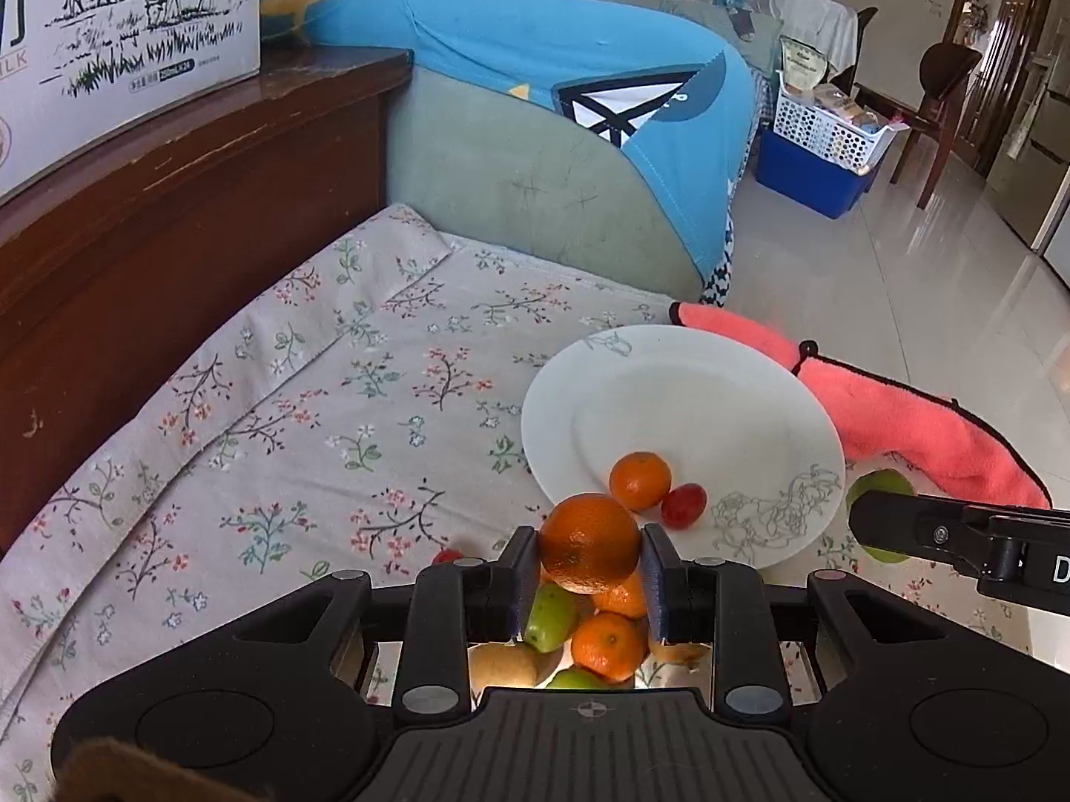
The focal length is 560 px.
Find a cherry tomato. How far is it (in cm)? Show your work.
Pixel: (683, 503)
Edge pixels: (661, 517), (707, 495)
Size in pixels = √((707 - 661)² + (517 - 495)²) = 51 px
Physical size ≈ 2.8 cm
Depth = focal length · physical size / size in pixels = 560 · 2.8 / 51 = 30.7 cm
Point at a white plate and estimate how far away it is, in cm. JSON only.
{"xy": [690, 405], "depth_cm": 37.2}
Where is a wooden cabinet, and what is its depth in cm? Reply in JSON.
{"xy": [149, 227], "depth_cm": 22.5}
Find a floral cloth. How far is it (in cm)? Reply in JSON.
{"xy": [334, 413], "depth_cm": 32.4}
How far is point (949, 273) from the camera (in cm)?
162.3
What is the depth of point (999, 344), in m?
1.34
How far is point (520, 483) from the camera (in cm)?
31.0
